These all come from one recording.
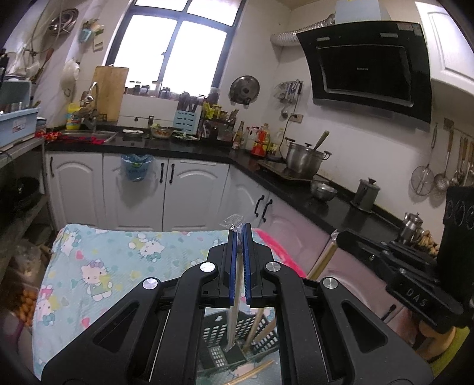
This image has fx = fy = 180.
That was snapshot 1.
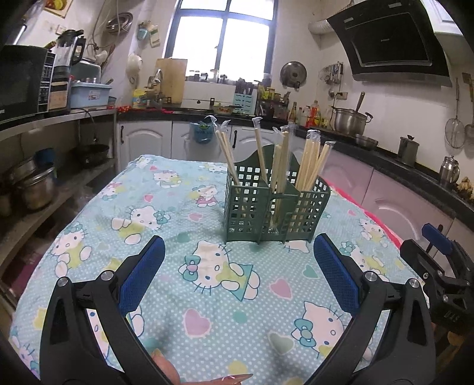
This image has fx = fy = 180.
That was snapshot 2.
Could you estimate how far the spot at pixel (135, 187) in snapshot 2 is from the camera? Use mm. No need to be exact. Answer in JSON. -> {"result_mm": 425}
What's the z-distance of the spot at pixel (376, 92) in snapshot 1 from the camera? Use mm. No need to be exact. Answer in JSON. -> {"result_mm": 696}
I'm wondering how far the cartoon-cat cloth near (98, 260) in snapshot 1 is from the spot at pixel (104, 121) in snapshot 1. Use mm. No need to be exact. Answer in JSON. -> {"result_mm": 1247}
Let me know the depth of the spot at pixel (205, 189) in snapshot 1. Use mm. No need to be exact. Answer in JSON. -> {"result_mm": 1205}
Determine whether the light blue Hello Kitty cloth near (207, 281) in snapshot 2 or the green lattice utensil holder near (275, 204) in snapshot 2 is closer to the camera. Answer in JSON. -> {"result": "light blue Hello Kitty cloth"}
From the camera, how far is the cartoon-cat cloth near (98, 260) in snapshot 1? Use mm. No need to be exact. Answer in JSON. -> {"result_mm": 361}
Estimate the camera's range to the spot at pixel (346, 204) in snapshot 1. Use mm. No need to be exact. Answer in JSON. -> {"result_mm": 835}
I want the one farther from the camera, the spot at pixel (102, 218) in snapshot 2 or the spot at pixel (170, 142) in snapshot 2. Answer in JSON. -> {"result": "spot at pixel (170, 142) in snapshot 2"}
